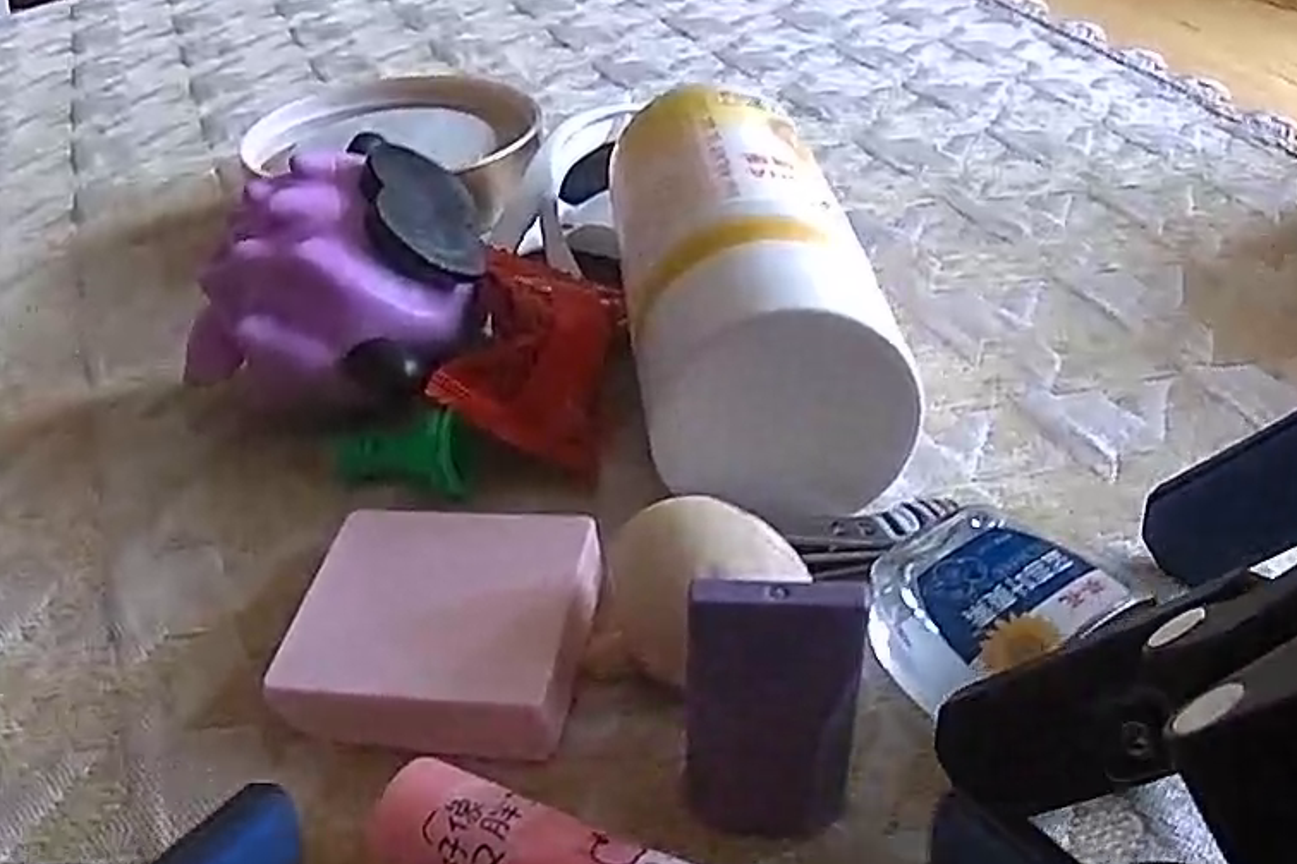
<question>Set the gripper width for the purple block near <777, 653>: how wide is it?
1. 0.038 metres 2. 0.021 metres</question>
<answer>2</answer>
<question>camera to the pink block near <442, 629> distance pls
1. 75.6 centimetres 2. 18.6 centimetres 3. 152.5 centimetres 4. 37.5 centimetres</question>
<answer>2</answer>
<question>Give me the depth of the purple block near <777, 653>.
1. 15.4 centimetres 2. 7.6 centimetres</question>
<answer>1</answer>
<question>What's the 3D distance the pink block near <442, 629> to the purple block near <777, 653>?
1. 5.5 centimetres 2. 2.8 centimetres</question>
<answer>1</answer>
